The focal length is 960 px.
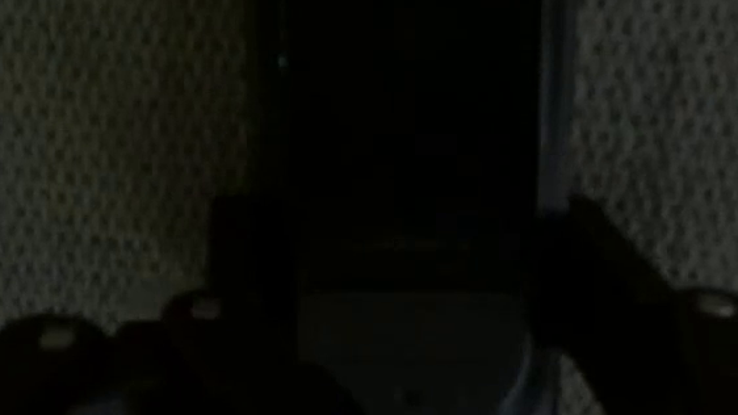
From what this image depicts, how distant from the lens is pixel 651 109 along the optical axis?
0.565ft

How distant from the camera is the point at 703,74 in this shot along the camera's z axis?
171 millimetres

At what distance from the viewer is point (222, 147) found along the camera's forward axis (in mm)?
168

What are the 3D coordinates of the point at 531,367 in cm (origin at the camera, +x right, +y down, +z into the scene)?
(2.6, 2.6, 16.7)

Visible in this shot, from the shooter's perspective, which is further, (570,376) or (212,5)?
(570,376)

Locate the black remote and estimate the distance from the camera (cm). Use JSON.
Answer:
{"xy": [416, 33], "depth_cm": 14.9}

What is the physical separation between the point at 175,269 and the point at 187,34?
43 mm

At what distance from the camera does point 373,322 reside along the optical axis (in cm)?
16.1

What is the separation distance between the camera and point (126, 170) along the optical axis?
0.551 ft

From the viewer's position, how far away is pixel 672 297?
0.443 feet

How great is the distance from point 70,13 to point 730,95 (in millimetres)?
114

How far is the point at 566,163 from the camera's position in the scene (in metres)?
0.161

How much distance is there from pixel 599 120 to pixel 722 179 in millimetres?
23

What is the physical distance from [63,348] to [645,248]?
107 mm

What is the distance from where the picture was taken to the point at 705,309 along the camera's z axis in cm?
13.2

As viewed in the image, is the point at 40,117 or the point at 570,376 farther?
the point at 570,376

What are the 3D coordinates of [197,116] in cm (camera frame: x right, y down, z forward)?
(-3.0, -1.6, 16.6)
